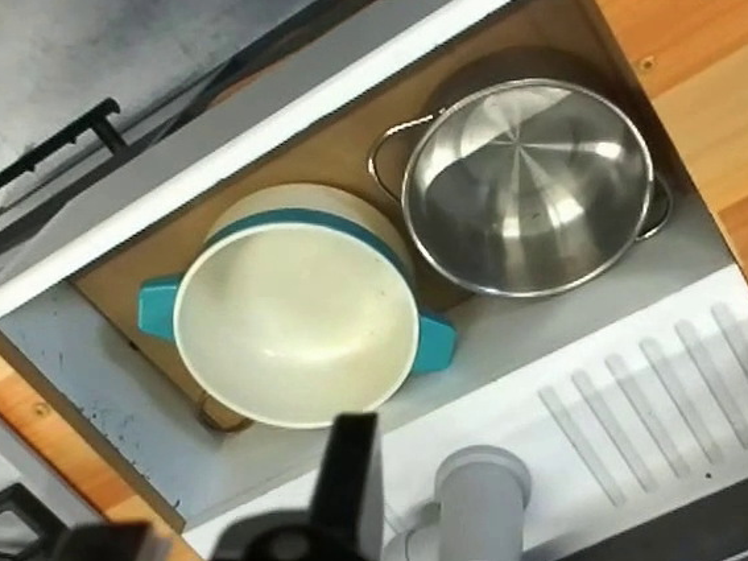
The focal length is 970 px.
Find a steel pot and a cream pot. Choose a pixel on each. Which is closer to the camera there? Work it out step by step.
Steel pot: pixel (530, 188), depth ≈ 49.1 cm
Cream pot: pixel (296, 324), depth ≈ 55.3 cm
Comparison: 49.1 < 55.3
Closer: steel pot
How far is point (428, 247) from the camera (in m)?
0.49
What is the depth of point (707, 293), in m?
0.45
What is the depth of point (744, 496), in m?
0.49
